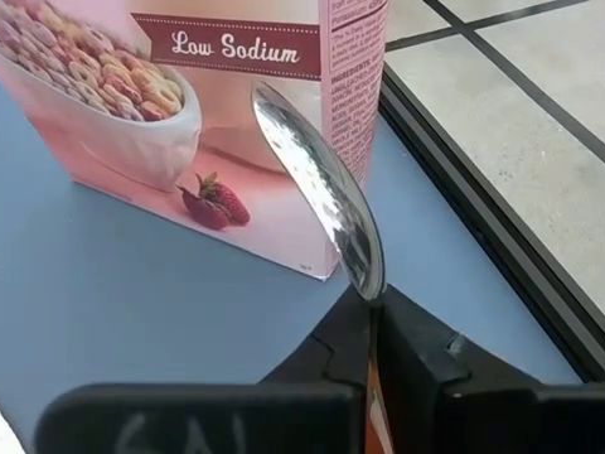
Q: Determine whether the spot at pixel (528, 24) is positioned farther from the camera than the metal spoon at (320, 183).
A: yes
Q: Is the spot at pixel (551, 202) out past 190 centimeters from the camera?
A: no
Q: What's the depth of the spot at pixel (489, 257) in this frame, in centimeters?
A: 22.6 centimeters
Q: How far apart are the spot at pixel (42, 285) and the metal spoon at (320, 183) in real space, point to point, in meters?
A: 0.212 meters
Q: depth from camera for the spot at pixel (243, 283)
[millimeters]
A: 232 millimeters
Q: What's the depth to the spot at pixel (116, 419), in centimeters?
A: 3.5 centimeters
